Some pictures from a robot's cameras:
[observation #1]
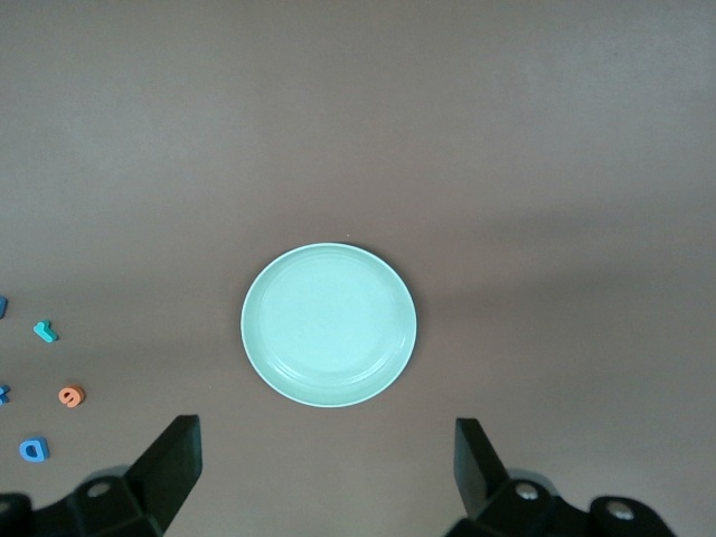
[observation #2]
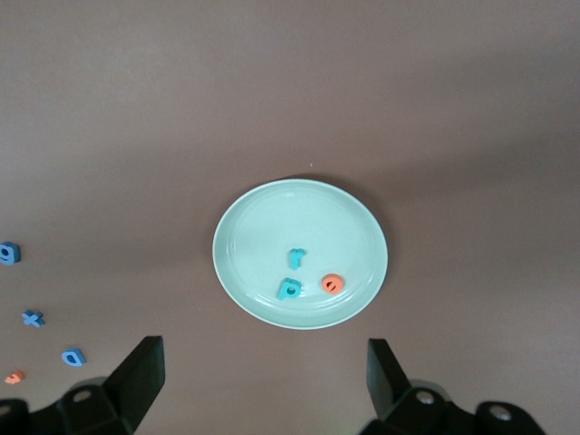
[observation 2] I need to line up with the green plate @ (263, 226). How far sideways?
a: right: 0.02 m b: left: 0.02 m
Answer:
b
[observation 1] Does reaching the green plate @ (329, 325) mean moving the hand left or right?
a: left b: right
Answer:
a
